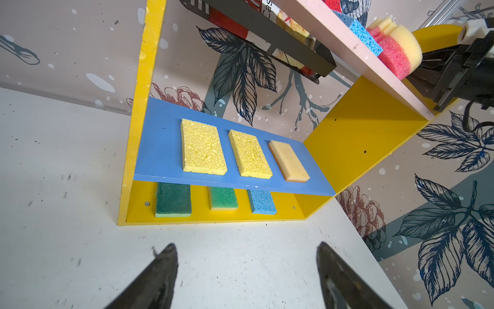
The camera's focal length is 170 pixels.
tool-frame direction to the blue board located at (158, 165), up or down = Down.
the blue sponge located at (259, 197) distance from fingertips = 42 centimetres.
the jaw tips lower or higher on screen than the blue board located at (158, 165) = Lower.
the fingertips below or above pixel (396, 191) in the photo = Below.
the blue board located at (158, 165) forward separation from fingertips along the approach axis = 17 centimetres.
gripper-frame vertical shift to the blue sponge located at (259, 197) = 25 centimetres down.
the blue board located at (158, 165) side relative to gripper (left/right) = Left.
